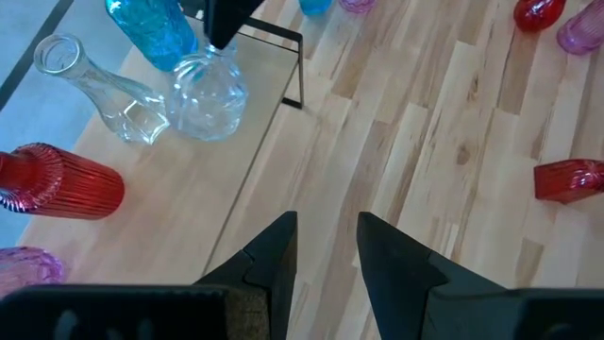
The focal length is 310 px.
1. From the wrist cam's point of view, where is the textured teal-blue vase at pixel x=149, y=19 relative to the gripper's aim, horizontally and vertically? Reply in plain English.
Lining the jaws up with the textured teal-blue vase at pixel x=149, y=19 requires a translation of 0.157 meters left and 0.094 meters up.
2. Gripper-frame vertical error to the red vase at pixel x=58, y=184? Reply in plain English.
The up/down offset of the red vase at pixel x=58, y=184 from the tool axis, in the end effector's frame, is 0.037 meters down.
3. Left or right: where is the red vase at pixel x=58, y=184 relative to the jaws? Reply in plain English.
To line up with the red vase at pixel x=58, y=184, the gripper must shift left.
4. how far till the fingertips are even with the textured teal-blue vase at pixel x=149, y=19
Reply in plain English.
The forward distance from the fingertips along the gripper's axis to the textured teal-blue vase at pixel x=149, y=19 is 0.223 meters.
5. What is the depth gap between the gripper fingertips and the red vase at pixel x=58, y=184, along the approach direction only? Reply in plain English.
The forward offset of the red vase at pixel x=58, y=184 from the gripper's fingertips along the gripper's axis is 0.130 meters.
